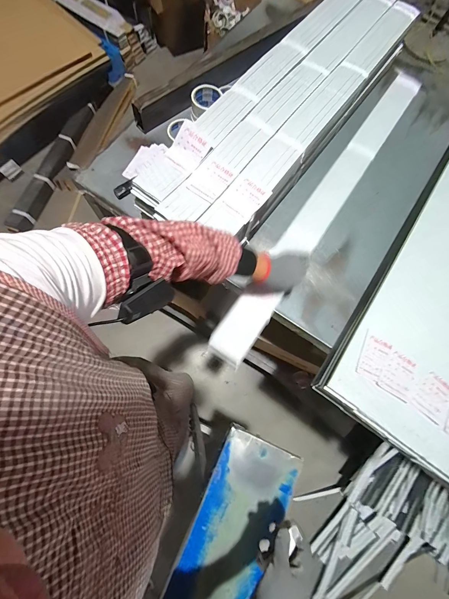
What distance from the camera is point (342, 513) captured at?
1234 millimetres

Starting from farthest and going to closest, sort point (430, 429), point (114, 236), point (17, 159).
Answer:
point (17, 159), point (430, 429), point (114, 236)

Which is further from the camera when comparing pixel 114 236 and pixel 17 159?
pixel 17 159

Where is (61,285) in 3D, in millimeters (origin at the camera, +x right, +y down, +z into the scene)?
(-138, -12, 224)

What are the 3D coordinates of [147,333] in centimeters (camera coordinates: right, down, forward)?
(-39.9, 17.8, 137.3)

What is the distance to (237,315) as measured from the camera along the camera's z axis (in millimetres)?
584

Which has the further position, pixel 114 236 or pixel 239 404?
pixel 239 404

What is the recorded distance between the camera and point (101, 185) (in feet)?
2.425

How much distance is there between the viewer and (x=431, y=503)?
1.220m

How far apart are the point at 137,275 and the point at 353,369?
498 millimetres

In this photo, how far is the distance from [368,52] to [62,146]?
166.6 centimetres

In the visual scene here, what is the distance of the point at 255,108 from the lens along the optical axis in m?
0.626

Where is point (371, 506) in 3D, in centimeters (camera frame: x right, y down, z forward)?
(68.4, 96.1, 122.8)

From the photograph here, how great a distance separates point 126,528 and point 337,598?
1576 mm

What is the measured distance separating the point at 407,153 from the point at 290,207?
1.397 ft

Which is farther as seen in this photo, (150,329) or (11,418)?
(150,329)

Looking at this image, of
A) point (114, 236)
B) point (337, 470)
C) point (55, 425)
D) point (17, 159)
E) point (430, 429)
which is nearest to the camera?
point (55, 425)

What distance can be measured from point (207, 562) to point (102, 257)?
0.633 meters

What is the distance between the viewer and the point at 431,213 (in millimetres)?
709

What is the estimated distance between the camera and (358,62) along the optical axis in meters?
0.705

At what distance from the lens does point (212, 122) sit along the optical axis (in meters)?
0.601

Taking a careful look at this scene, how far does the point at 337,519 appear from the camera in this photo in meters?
1.230

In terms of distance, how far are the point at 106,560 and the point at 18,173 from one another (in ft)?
6.624
